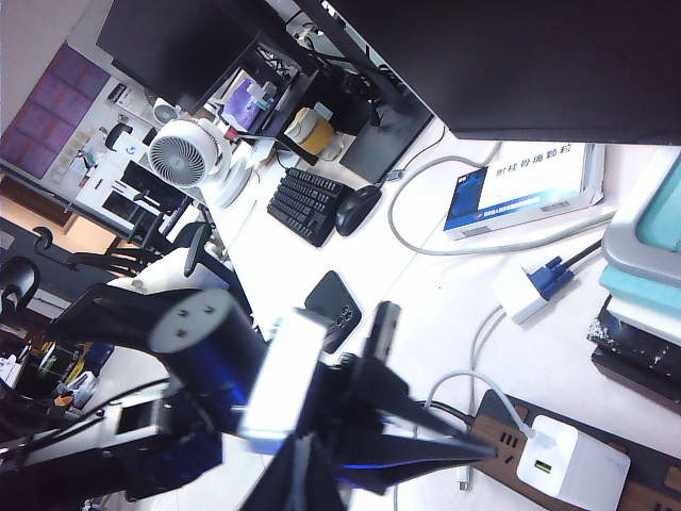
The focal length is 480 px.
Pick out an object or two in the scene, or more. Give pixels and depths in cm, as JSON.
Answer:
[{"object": "strip", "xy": [500, 431], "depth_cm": 42.4}, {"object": "charger", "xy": [569, 463], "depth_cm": 30.1}]

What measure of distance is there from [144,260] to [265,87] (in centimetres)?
200.7

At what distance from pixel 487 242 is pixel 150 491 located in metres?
0.447

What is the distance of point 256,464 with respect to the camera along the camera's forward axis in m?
2.000

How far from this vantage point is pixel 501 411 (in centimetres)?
43.3

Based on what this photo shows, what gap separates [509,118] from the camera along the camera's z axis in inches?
13.68

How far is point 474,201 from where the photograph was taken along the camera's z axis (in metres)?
0.632

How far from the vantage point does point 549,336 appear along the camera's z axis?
47.4 centimetres

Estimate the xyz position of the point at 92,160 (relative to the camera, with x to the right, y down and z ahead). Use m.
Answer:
(-2.973, -1.095, 5.683)

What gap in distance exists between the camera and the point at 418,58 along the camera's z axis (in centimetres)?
34.5

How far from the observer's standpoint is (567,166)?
53.9 cm

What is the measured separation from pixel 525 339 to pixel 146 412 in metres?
0.356

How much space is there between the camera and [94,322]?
1.735 m

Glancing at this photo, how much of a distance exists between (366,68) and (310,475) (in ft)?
3.032

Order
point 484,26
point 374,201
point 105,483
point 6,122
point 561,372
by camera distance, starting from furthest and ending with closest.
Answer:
point 6,122, point 374,201, point 561,372, point 105,483, point 484,26

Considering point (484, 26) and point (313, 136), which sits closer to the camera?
point (484, 26)

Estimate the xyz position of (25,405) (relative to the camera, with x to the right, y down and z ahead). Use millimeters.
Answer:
(-2143, 1007, 3231)

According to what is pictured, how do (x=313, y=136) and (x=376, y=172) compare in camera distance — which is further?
(x=313, y=136)
